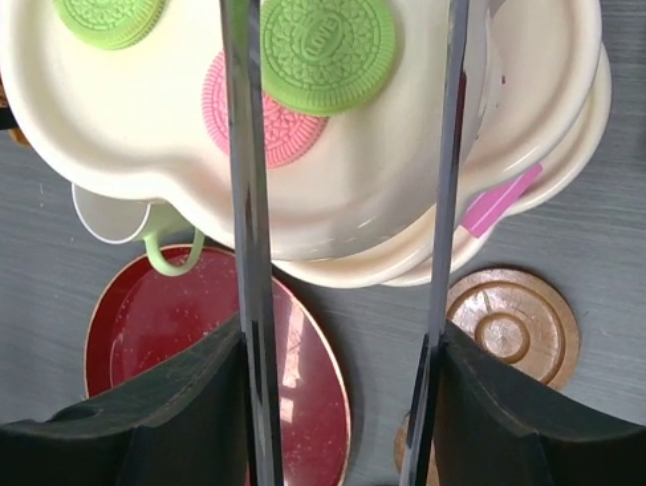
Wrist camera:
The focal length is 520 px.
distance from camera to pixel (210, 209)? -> 17.4cm
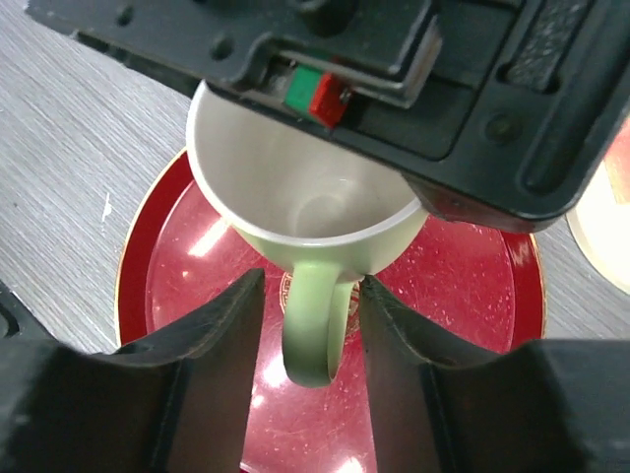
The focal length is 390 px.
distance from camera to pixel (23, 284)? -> 30.8cm
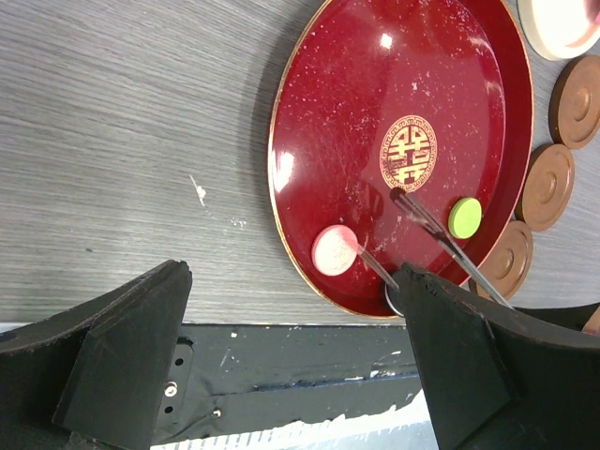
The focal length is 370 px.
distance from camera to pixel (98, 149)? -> 22.2cm
